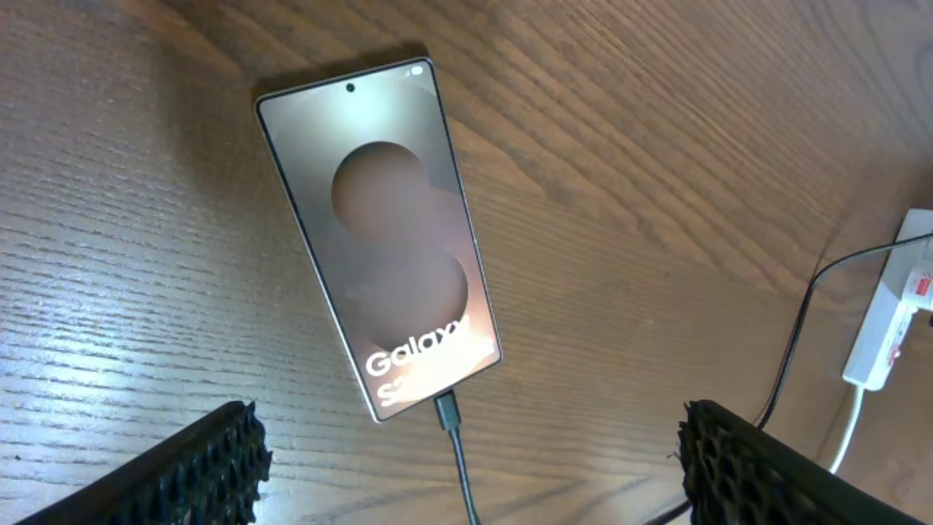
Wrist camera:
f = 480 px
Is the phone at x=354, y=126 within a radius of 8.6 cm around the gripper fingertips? No
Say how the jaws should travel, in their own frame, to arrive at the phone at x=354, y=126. 4.7 cm left, 3.7 cm up and 13.1 cm forward
